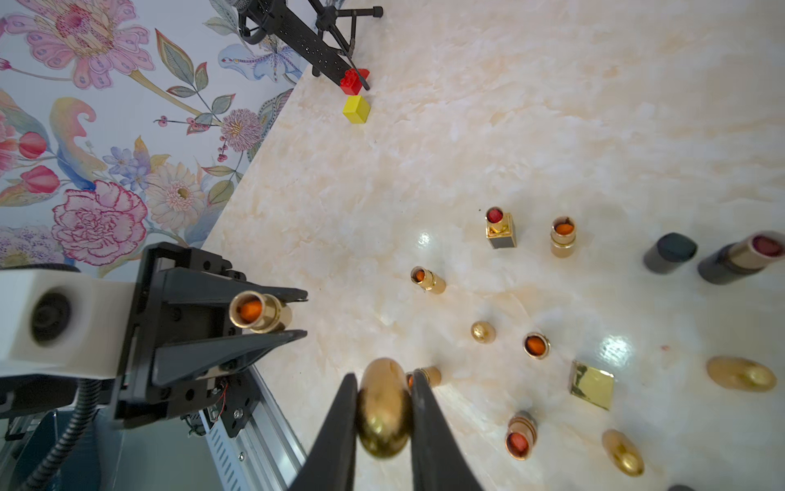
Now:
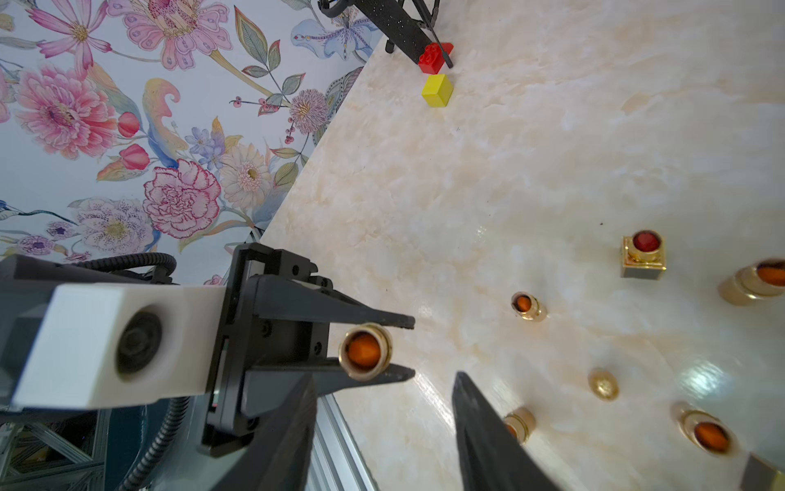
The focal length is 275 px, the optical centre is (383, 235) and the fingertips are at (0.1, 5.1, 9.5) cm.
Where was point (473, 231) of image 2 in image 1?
[390, 227]
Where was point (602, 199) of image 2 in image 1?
[479, 191]
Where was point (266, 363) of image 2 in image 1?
[176, 341]
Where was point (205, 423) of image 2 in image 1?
[117, 400]
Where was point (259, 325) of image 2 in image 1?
[169, 311]
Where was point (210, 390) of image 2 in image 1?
[121, 372]
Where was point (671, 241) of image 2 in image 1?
[522, 217]
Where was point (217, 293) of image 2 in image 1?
[126, 286]
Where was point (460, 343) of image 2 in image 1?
[383, 323]
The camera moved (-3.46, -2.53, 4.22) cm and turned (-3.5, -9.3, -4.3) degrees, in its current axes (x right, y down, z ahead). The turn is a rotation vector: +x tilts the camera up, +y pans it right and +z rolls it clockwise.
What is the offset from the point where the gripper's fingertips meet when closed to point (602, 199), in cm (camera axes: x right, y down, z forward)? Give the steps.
In image 1: (479, 191)
Lens distortion: small
With the camera's turn undone = (479, 191) rotated by (3.5, 9.3, 4.3) degrees = (538, 179)
Disparity in x = 538 - 602 = -64 px
Pixels from centre = 538 - 383 = 155 px
Depth = (focal length · move right - pixels from centre · move ahead) / disparity = (275 · (-3.46) - 155 · 4.22) / (-64) = (-951.5 - 654.1) / (-64) = -1605.6 / (-64) = 25.1 cm
Right of the camera ≈ 20.0 cm
Down from the camera ≈ -3.1 cm
From the fingertips = (right, down, depth) - fingertips = (20.0, -3.1, 25.1) - (0.1, 5.1, 9.5) = (19.9, -8.2, 15.6) cm
Between the fingers? no
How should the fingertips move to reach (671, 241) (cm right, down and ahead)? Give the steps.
In image 1: (522, 217)
Lens distortion: small
With the camera's turn undone = (522, 217) rotated by (3.5, 9.3, 4.3) degrees = (586, 211)
Disparity in x = 586 - 671 = -85 px
Pixels from centre = 586 - 383 = 203 px
Depth = (focal length · move right - pixels from centre · move ahead) / disparity = (275 · (-3.46) - 203 · 4.22) / (-85) = (-951.5 - 856.66) / (-85) = -1808.16 / (-85) = 21.3 cm
Right of the camera = (x - centre x) · depth / focal length = (671 - 383) · 21.3 / 275 = 22.3 cm
Down from the camera = (y - centre y) · depth / focal length = (241 - 235) · 21.3 / 275 = 0.5 cm
From the fingertips = (right, down, depth) - fingertips = (22.3, 0.5, 21.3) - (0.1, 5.1, 9.5) = (22.2, -4.6, 11.8) cm
Between the fingers? no
